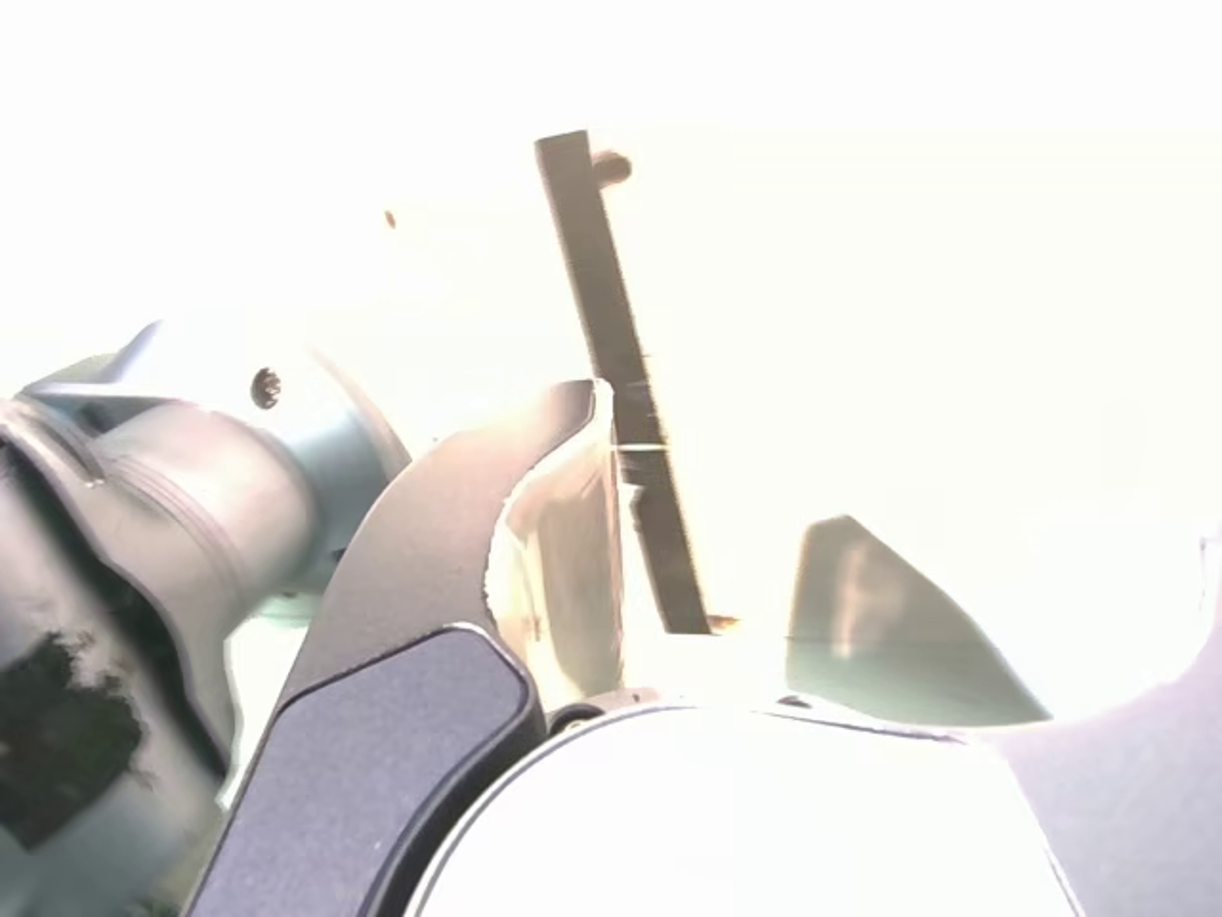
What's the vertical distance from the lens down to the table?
The lens's height over the table is 17.2cm.
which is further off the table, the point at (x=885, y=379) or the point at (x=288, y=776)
Of the point at (x=885, y=379) and the point at (x=288, y=776), the point at (x=288, y=776) is higher.
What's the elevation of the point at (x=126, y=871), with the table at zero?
Relative to the table, the height of the point at (x=126, y=871) is 11.4cm.
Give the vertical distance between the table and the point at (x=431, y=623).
The point at (x=431, y=623) is 12.5cm above the table.
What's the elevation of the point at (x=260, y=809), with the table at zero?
Measured up from the table, the point at (x=260, y=809) is at 14.5cm.
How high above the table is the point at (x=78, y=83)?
Relative to the table, the height of the point at (x=78, y=83) is 0.0cm.
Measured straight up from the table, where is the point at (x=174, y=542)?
Measured up from the table, the point at (x=174, y=542) is at 6.2cm.
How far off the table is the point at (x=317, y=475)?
The point at (x=317, y=475) is 1.8cm above the table.
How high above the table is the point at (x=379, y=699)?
Measured up from the table, the point at (x=379, y=699) is at 13.4cm.
